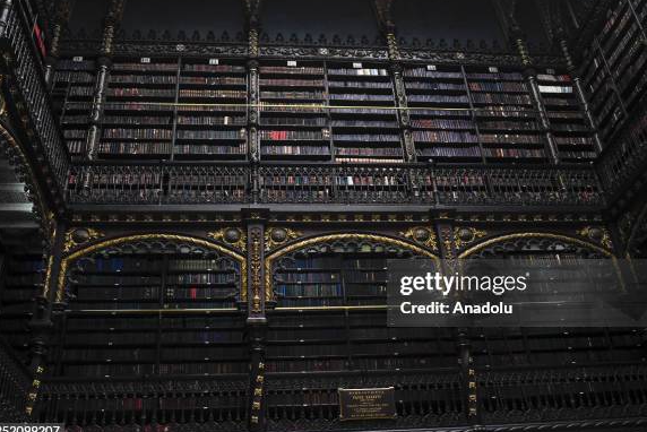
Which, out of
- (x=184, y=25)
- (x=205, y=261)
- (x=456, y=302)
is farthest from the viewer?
(x=184, y=25)

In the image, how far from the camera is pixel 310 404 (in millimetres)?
6092

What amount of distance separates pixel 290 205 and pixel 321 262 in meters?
0.77

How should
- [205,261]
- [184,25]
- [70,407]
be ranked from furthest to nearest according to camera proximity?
[184,25], [205,261], [70,407]

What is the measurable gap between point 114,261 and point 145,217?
2.10 ft

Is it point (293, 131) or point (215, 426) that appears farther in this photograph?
point (293, 131)

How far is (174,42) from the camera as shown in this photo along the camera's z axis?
8595 mm

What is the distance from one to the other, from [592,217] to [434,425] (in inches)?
119

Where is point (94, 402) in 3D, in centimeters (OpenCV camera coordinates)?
(-202, 164, 584)

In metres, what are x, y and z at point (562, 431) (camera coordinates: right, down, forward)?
(2.18, 1.96, 6.02)

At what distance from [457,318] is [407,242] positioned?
181cm

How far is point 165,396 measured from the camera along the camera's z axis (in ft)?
19.4

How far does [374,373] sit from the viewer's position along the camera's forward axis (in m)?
6.16

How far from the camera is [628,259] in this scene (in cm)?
687

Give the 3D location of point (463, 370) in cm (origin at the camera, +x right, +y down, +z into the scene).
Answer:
(132, 146, 625)

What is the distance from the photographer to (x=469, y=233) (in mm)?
7091

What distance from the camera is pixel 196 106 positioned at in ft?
26.1

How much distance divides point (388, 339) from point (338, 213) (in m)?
1.40

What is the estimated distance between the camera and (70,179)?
6.99 metres

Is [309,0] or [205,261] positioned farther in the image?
[309,0]

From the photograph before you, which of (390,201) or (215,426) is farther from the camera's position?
(390,201)

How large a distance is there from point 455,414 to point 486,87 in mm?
4514

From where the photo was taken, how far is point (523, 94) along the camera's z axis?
8767 mm
